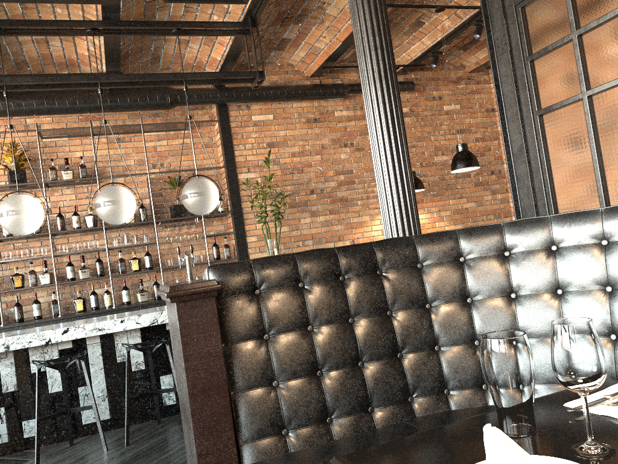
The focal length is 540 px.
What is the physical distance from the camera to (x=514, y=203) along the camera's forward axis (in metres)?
3.12

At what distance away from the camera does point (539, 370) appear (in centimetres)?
207

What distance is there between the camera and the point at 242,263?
2089mm

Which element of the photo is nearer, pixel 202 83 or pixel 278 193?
pixel 202 83

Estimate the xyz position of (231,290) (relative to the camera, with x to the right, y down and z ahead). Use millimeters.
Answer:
(-294, 221, 2029)

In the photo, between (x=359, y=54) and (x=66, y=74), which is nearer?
(x=359, y=54)

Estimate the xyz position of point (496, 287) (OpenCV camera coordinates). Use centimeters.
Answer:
(77, 23, 219)

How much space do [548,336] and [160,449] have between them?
2776 millimetres

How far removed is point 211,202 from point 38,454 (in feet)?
7.61

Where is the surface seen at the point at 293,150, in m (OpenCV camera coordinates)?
(-0.21, -1.06, 6.92)

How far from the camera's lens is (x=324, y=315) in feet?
6.92

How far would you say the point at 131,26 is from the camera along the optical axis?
471 cm

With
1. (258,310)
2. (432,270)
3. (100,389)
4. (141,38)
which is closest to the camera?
(258,310)

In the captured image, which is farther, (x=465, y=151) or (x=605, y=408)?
(x=465, y=151)

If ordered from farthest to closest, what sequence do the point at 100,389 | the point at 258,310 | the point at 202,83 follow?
the point at 202,83, the point at 100,389, the point at 258,310

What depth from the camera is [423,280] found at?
2256mm

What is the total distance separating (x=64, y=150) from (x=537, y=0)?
17.9 feet

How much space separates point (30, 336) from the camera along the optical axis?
402 centimetres

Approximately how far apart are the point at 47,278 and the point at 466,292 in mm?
5165

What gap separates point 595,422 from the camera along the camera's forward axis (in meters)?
1.13

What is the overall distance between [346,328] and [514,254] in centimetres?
76

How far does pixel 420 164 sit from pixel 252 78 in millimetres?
3173

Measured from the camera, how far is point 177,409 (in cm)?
454
